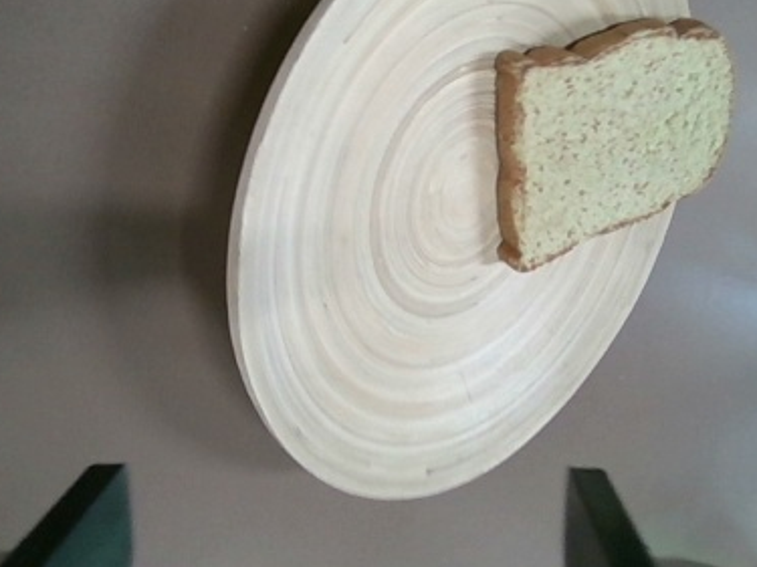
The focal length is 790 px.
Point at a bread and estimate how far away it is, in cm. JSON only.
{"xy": [612, 122], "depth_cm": 40.0}
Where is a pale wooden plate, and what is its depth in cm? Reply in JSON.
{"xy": [400, 360], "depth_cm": 38.8}
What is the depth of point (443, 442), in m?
0.411
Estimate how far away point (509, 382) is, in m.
0.444
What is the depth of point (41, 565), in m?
0.115
